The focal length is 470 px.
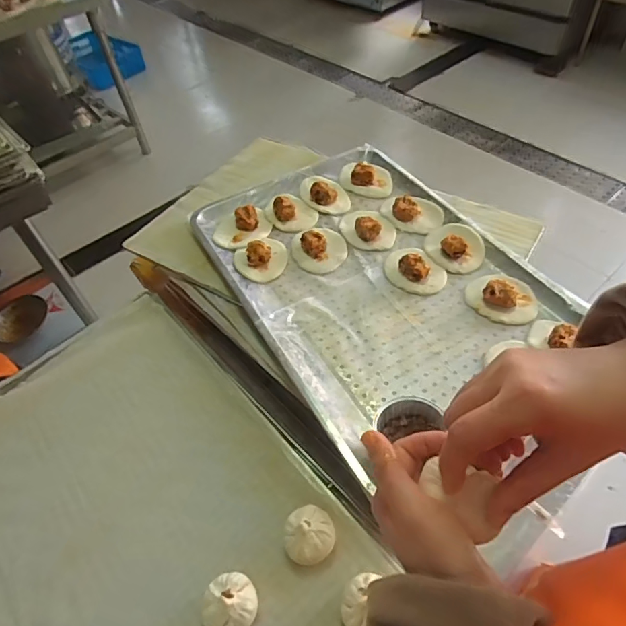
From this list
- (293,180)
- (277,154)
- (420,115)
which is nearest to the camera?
(293,180)

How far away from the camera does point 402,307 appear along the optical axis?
2.210 feet

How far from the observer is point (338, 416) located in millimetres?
561

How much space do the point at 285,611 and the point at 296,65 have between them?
8.829 ft

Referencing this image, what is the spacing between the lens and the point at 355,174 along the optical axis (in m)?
0.829

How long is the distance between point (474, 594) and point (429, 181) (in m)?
2.256

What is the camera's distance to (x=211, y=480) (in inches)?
23.59

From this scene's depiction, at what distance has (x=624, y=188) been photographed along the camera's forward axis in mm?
2043

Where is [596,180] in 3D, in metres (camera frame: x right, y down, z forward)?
(1.264, -0.594, 2.089)

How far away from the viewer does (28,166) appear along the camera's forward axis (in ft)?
3.204

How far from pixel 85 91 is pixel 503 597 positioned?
7.932 ft

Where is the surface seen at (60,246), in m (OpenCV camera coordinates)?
(-1.161, -0.308, 2.150)

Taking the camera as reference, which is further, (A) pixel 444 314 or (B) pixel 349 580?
(A) pixel 444 314

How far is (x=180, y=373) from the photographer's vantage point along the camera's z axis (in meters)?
0.703

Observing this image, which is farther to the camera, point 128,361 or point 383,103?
point 383,103

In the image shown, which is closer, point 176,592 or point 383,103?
point 176,592

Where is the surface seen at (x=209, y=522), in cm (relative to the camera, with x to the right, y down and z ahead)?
(-12.5, 25.2, 56.3)

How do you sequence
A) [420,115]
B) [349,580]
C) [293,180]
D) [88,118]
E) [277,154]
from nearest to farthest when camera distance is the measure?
[349,580], [293,180], [277,154], [88,118], [420,115]

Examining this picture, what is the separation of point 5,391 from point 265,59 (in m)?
2.460

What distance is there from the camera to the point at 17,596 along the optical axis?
509mm

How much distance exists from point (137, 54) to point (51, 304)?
1.626m

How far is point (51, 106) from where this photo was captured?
204.8 cm

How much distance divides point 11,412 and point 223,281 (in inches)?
13.11
